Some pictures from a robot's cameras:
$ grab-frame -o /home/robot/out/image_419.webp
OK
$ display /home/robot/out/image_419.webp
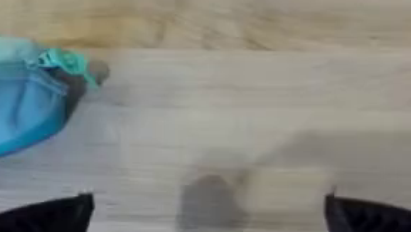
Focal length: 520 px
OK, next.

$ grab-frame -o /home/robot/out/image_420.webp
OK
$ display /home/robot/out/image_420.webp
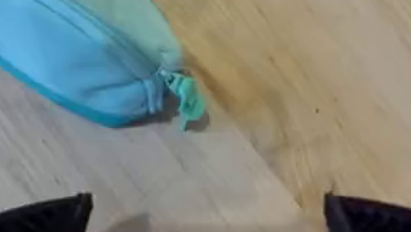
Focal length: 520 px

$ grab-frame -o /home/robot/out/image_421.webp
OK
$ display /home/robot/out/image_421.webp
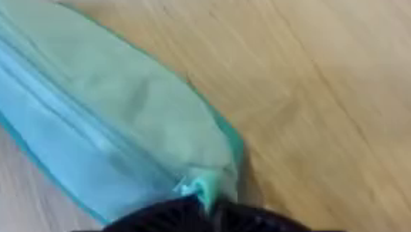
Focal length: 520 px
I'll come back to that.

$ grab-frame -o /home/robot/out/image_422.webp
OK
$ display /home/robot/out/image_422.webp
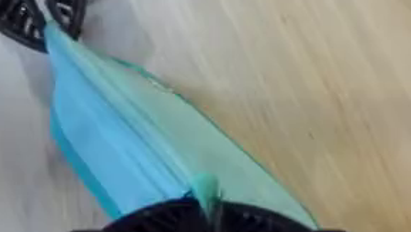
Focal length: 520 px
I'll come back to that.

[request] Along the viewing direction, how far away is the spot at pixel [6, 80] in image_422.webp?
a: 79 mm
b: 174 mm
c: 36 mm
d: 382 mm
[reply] d
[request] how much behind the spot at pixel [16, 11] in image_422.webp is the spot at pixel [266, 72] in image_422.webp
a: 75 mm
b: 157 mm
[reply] a
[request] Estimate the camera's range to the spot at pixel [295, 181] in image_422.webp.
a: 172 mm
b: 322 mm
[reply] b
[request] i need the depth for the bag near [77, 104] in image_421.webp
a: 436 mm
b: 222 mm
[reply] b
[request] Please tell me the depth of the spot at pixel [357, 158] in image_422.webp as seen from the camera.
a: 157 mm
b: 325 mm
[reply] b
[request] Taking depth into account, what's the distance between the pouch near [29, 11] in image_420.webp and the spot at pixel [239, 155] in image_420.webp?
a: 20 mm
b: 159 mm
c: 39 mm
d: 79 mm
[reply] b
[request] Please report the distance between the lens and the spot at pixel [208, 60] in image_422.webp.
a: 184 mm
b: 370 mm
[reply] b
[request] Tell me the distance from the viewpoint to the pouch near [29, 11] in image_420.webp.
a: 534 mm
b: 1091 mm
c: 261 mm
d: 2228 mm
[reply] c
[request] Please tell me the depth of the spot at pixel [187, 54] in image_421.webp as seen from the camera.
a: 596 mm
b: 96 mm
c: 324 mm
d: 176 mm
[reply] c
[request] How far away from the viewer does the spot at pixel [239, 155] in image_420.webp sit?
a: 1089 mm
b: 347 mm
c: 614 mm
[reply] b
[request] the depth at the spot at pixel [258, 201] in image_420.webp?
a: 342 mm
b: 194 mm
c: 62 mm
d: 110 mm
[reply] a
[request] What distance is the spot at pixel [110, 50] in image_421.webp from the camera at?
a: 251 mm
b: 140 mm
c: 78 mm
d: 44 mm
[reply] a
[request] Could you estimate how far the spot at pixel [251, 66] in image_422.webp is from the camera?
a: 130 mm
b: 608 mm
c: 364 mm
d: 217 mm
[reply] c
